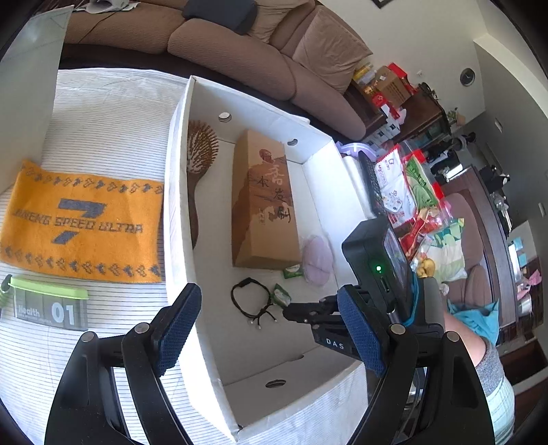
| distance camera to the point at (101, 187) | 19.1 cm. |
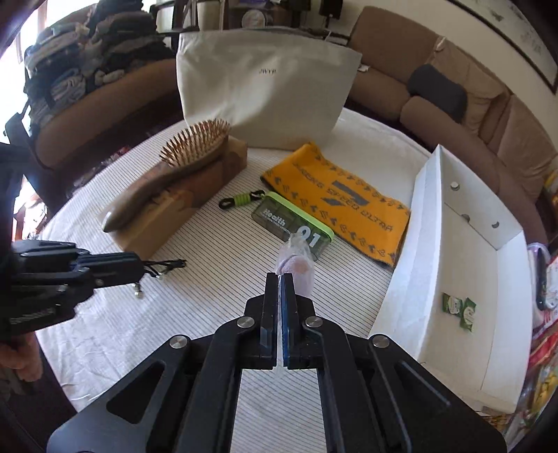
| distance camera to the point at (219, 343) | 6.5 cm. |
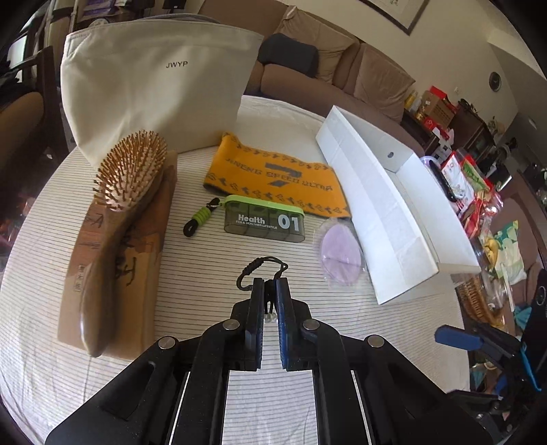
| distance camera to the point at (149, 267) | 14.3 cm. |
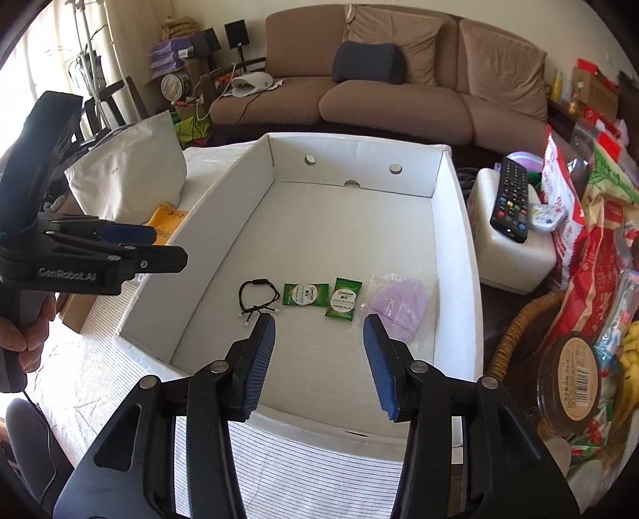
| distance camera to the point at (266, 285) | 32.4 cm. |
